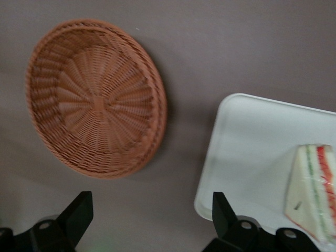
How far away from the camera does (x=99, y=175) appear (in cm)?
40.6

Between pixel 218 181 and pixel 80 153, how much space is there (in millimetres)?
296

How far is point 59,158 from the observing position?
425 mm

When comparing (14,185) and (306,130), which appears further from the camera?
(14,185)

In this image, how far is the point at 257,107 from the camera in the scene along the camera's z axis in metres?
0.352

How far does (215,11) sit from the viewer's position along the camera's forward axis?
330 millimetres

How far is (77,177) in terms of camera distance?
496 mm

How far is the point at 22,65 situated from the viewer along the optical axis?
450 millimetres

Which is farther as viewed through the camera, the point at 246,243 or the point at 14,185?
the point at 14,185

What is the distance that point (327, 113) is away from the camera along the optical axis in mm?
327

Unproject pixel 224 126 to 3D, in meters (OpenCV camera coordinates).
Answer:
(0.101, -0.005, 0.374)

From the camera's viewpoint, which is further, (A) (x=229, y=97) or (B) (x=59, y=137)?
(B) (x=59, y=137)

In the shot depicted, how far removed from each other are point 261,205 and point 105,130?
1.141 ft

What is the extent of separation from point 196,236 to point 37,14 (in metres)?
0.576

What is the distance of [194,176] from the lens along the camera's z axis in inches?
16.41

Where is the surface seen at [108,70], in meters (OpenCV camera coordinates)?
(-0.116, -0.111, 0.385)

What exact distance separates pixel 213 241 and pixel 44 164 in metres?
0.544
